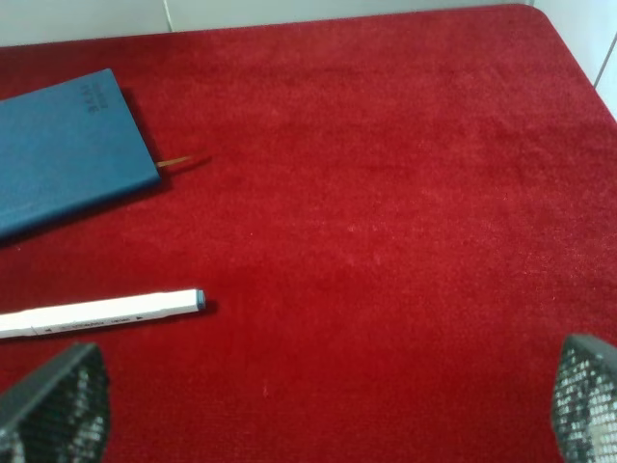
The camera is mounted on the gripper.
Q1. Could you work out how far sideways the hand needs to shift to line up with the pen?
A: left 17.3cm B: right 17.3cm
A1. A

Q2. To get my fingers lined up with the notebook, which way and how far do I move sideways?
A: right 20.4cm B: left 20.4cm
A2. B

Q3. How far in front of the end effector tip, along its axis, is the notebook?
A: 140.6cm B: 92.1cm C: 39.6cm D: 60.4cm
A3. C

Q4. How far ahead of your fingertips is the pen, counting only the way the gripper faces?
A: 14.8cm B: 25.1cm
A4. B

